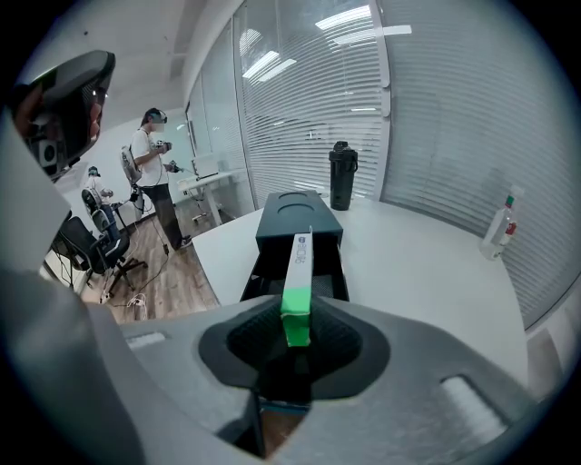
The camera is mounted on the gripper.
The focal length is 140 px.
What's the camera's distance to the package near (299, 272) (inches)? 4.7
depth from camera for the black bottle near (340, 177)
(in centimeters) 38.4
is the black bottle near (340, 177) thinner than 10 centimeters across yes
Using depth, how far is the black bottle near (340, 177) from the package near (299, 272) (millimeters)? 357
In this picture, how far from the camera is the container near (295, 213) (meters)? 0.288
